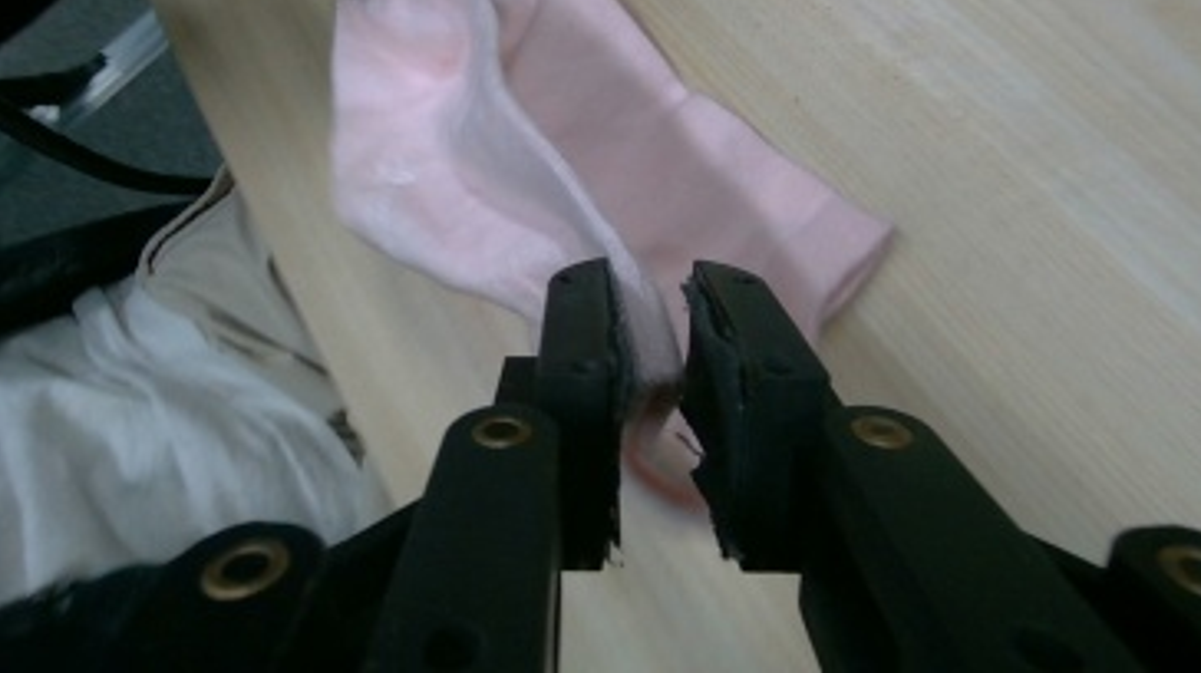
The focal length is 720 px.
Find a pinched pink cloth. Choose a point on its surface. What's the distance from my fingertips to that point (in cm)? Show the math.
Where the fingertips would meet: pixel (646, 318), depth ≈ 11.2 cm
Pinched pink cloth: pixel (506, 166), depth ≈ 16.6 cm
Ahead = object depth - fingertip depth = 16.6 - 11.2 = 5.4 cm
Right of the fingertips ≈ -2.8 cm
Down from the fingertips ≈ -3.2 cm
Distance = √(ahead² + right² + down²) = √(5.4² + (-2.8)² + (-3.2)²) = 6.9 cm
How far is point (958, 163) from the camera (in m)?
0.183
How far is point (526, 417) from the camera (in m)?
0.074
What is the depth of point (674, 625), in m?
0.178
